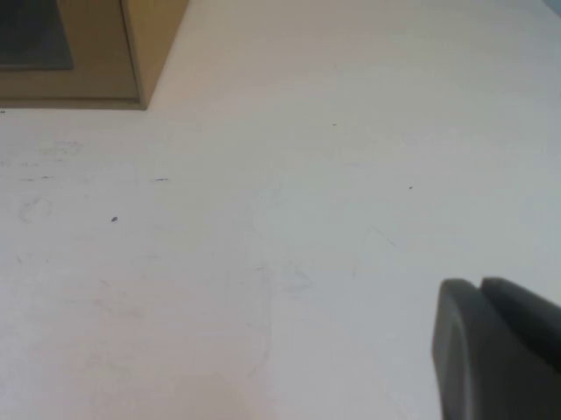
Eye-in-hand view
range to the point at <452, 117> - 420 millimetres.
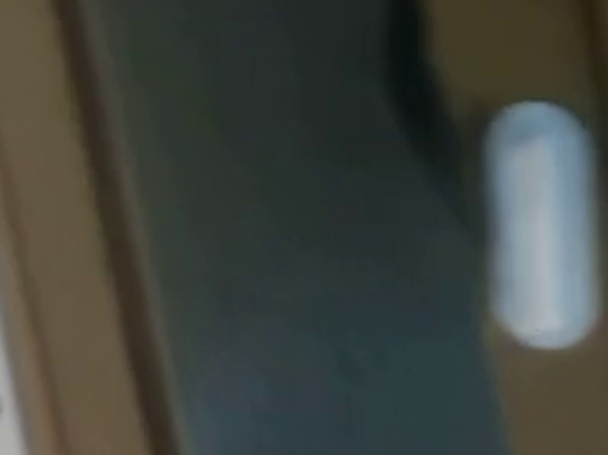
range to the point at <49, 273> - 276 millimetres.
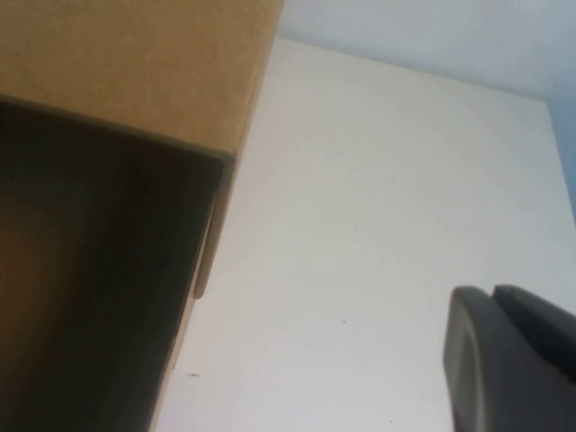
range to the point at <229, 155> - 232 millimetres.
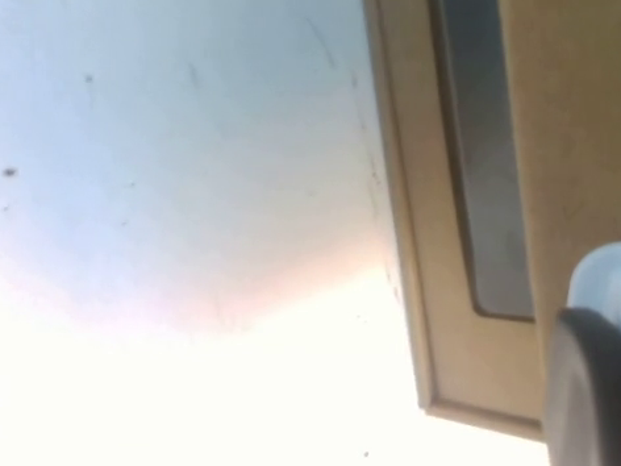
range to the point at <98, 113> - 242 millimetres.
